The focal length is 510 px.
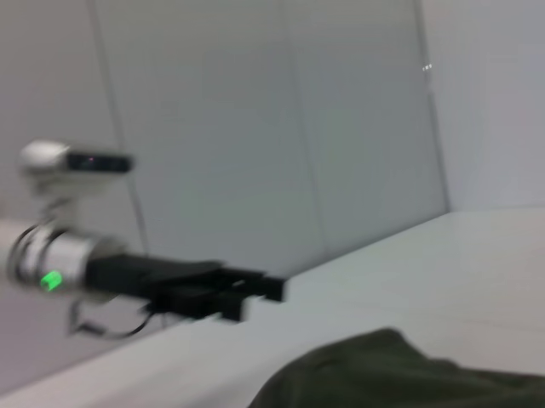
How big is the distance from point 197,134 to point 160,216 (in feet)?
0.539

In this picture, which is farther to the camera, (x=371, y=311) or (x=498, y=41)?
(x=498, y=41)

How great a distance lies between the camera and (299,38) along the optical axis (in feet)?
3.489

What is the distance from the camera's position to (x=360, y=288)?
33.38 inches

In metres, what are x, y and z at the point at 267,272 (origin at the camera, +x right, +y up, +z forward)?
(-0.019, -0.134, 1.028)

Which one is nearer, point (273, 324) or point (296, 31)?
point (273, 324)

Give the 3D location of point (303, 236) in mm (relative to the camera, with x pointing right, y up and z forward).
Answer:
(55, -66, 1078)

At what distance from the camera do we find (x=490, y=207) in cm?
124.5

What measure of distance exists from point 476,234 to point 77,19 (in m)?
0.821

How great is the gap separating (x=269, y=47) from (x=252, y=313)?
1.714 ft

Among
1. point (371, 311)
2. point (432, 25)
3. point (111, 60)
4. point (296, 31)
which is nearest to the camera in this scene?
point (371, 311)

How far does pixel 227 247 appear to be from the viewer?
978 millimetres

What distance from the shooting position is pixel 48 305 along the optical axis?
800mm

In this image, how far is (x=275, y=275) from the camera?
3.403 feet

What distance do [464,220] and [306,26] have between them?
55.9cm

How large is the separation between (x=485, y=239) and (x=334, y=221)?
1.007 feet

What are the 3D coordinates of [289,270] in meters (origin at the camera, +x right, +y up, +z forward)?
(0.026, -0.134, 1.056)

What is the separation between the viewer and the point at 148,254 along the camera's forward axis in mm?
893

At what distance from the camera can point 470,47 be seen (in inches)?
46.67

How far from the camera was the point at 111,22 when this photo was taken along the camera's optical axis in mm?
859

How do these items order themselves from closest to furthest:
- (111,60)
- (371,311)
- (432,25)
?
(371,311) < (111,60) < (432,25)

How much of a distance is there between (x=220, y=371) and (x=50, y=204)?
0.931 ft
